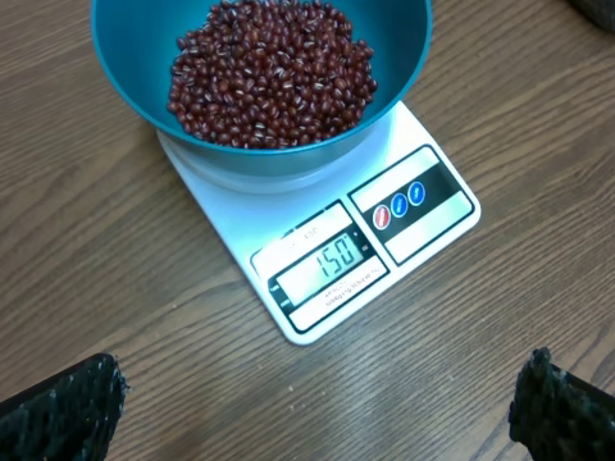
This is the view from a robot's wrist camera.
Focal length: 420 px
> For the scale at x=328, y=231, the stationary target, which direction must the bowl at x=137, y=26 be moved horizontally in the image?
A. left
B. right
B
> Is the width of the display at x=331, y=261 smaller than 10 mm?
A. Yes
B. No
B
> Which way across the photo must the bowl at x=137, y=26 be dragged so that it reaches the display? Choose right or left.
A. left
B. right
B
